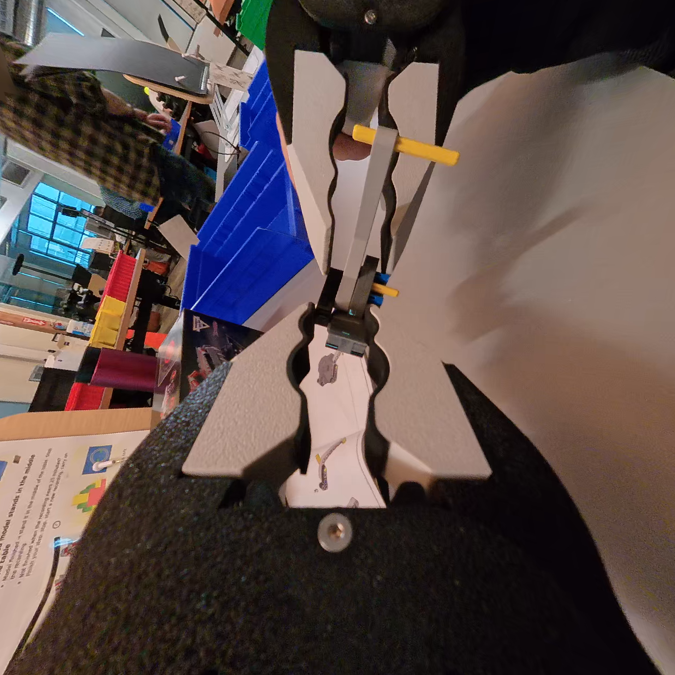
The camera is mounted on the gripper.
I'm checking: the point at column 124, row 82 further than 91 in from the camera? yes
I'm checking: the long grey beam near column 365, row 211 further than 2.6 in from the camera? yes
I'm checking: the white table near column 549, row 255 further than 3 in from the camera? yes
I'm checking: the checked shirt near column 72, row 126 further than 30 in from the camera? yes
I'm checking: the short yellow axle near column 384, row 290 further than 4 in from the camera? yes
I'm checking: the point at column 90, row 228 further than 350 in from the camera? no
